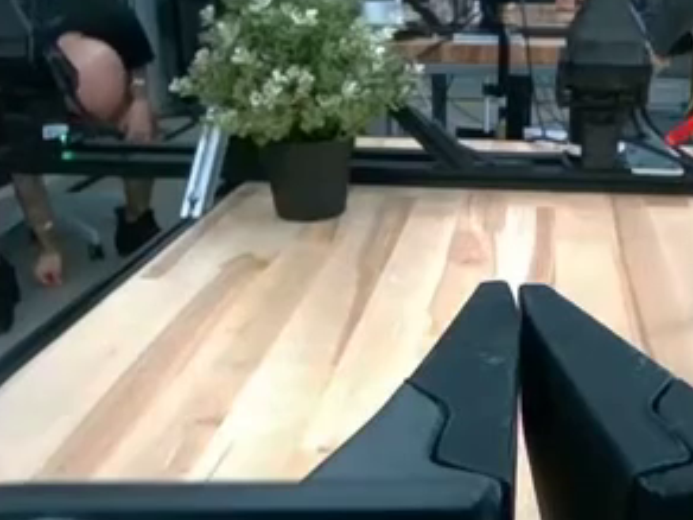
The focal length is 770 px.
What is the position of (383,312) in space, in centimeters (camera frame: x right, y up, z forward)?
(2.7, -3.5, 53.5)

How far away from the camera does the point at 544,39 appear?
1743 millimetres

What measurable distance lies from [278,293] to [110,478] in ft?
0.671

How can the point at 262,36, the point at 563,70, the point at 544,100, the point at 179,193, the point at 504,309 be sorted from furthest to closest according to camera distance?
the point at 544,100 > the point at 179,193 > the point at 563,70 > the point at 262,36 > the point at 504,309

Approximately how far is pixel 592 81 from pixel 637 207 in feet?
0.415

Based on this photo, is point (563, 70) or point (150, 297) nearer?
point (150, 297)

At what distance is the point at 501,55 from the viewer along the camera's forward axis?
67.92 inches

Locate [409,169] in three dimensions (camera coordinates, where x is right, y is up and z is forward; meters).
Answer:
(0.066, 0.092, 0.778)

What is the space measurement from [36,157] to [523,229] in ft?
1.810

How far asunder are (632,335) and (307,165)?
314 mm

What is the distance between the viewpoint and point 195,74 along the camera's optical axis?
2.143 feet

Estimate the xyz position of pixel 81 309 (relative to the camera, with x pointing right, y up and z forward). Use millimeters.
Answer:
(-177, -32, 563)

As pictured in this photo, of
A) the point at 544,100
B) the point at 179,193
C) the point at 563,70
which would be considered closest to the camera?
the point at 563,70

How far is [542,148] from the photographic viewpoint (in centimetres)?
81.6

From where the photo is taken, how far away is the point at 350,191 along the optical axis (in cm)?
78.1

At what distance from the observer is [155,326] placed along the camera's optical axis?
1.753ft

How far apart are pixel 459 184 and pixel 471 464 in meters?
0.726

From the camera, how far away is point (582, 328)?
0.087 m

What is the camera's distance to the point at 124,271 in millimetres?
621

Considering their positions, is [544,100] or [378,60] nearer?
[378,60]

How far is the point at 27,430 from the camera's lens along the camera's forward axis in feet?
1.433

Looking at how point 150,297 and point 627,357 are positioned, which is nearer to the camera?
point 627,357

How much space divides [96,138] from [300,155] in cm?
34.2
